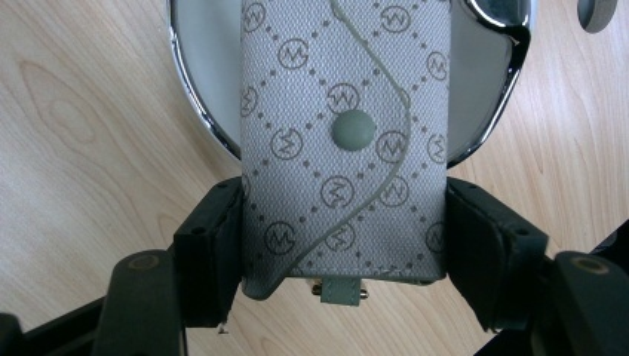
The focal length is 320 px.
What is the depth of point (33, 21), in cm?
15.0
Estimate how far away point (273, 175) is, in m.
0.083
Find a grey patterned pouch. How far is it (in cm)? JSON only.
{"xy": [346, 58], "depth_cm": 8.1}
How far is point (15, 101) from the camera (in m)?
0.154
